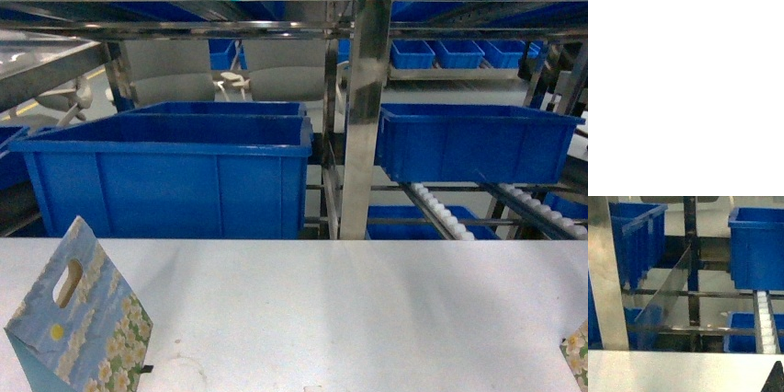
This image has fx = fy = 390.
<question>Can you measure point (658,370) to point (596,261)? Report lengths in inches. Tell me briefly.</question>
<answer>Around 6.4 in, point to point.</answer>
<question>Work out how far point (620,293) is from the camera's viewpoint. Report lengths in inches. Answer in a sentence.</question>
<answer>The camera is 20.8 in from point (620,293).</answer>
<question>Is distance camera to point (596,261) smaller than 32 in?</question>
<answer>Yes</answer>
